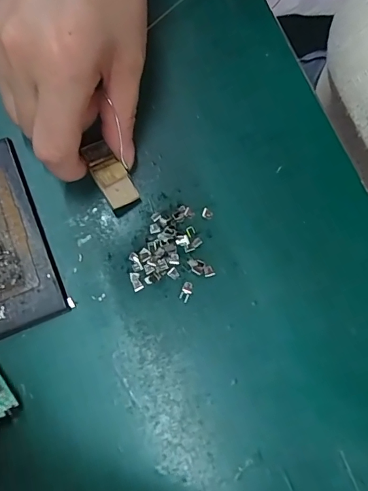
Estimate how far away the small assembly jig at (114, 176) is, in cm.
23.1
